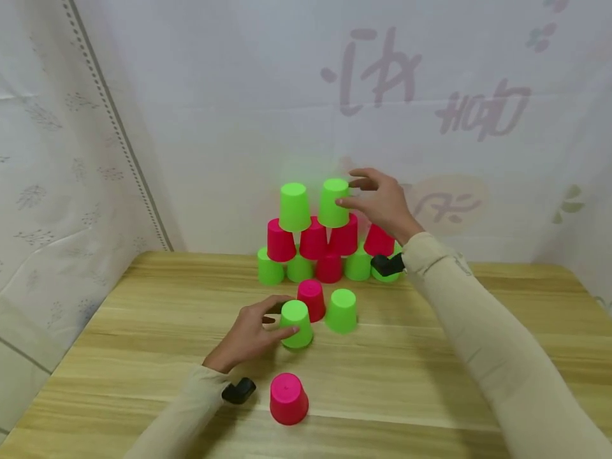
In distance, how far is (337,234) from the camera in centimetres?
60.1

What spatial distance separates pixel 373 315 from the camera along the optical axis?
599 mm

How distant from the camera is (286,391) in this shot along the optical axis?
0.404m

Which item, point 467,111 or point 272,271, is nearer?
point 467,111

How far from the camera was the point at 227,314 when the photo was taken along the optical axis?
586mm

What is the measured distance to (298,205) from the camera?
516 mm

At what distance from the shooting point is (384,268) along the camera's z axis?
43.5 cm

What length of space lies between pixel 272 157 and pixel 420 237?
0.910 feet

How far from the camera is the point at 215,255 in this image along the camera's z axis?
0.724m

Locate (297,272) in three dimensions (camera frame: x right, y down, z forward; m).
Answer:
(-0.020, 0.102, 0.646)

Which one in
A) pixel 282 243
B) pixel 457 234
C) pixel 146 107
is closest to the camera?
pixel 146 107

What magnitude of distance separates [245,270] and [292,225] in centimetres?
21.0

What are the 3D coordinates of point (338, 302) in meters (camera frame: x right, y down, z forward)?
(0.057, 0.141, 0.518)

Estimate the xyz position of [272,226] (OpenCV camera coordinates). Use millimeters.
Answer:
(-64, -7, 561)

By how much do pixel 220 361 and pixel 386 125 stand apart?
47.1 centimetres

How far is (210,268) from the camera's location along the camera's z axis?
0.682m

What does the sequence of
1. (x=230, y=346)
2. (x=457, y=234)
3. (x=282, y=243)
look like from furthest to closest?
(x=457, y=234) > (x=282, y=243) > (x=230, y=346)

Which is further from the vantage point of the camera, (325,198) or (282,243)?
(282,243)

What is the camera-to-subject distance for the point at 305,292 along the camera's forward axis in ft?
1.786

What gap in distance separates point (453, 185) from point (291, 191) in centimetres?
32.6

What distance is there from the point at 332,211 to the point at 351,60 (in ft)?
0.855

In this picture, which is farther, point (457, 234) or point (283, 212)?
point (457, 234)

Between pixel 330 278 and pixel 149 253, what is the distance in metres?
0.460
